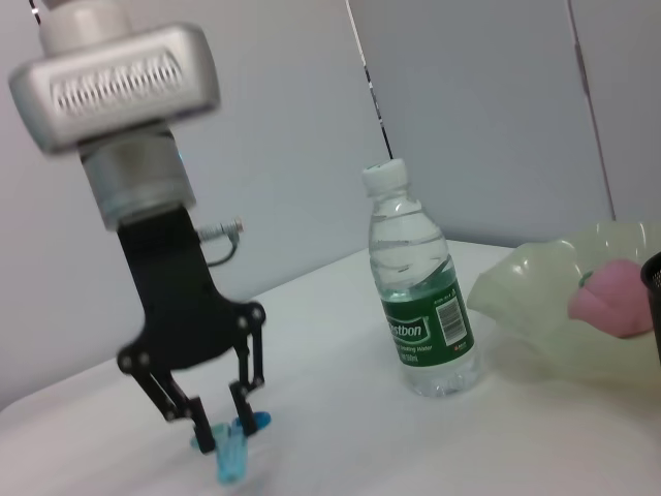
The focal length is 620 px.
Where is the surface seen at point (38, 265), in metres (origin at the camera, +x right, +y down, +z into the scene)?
(-0.380, 0.020, 0.804)

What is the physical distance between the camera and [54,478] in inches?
21.35

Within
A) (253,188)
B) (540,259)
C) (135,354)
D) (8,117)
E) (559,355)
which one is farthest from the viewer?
(253,188)

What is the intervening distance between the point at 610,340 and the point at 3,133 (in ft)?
2.342

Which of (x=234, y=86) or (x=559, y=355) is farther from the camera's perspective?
(x=234, y=86)

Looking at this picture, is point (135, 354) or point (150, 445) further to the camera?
point (150, 445)

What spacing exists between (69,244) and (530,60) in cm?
59.9

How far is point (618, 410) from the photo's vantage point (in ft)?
1.288

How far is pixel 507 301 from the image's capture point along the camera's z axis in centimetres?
51.3

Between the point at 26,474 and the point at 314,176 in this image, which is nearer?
the point at 26,474

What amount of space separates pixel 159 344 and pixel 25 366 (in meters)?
0.547

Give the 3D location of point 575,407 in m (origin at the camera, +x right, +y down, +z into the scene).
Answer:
(0.155, 0.103, 0.410)

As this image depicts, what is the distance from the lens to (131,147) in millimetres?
326

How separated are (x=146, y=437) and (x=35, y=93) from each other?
37.3 centimetres

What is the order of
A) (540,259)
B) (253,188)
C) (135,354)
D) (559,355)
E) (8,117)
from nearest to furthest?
1. (135,354)
2. (559,355)
3. (540,259)
4. (8,117)
5. (253,188)

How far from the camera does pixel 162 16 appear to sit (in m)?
0.817

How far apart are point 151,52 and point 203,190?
1.925ft

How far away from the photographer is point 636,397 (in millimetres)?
401

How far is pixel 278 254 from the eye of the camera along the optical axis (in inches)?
36.48

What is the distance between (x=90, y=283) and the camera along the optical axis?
831 millimetres

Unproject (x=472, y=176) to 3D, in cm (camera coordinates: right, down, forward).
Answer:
(17.4, -9.4, 80.6)

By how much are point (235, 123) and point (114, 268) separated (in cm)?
25.7

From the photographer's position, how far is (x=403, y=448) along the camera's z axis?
0.424 meters
